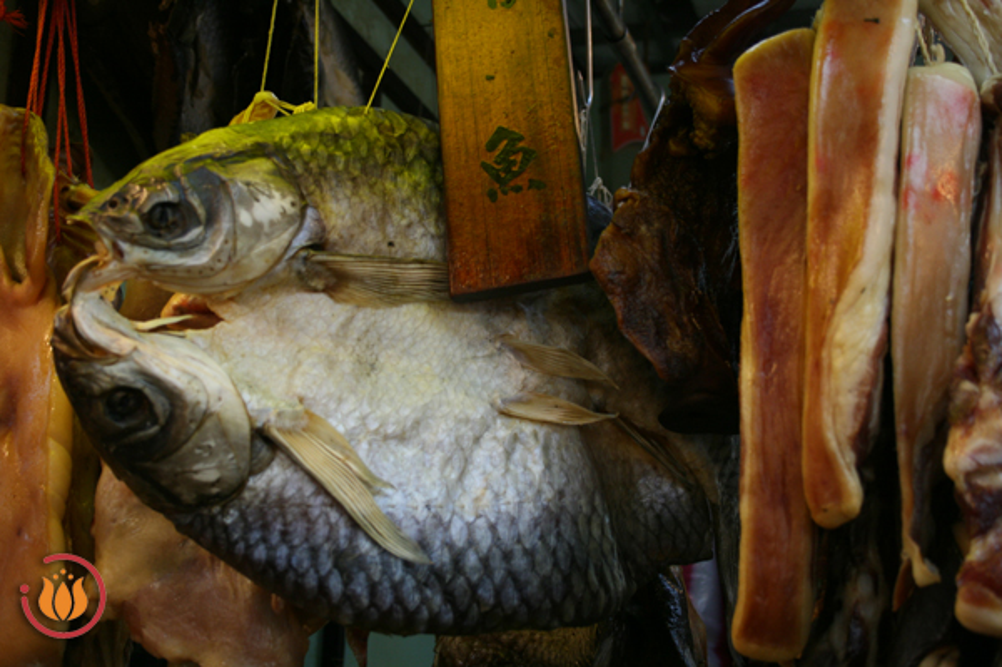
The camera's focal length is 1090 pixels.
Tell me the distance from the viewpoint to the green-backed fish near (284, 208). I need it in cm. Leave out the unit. 64.9
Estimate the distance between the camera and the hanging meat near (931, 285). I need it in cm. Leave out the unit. 55.0
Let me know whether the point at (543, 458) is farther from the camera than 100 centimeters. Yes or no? no
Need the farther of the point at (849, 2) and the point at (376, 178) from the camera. point at (376, 178)
